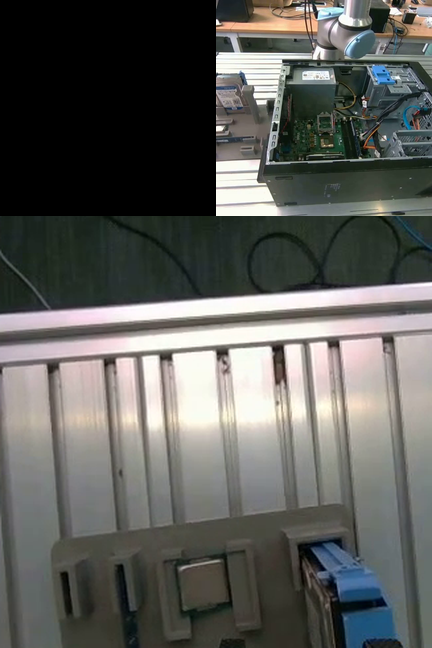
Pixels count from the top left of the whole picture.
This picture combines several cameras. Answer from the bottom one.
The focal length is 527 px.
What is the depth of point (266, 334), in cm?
37.5
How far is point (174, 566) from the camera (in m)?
0.350
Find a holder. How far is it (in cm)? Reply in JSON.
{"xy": [106, 548], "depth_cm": 35.8}
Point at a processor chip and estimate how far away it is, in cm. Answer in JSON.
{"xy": [199, 587], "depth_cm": 35.1}
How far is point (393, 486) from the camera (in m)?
0.376
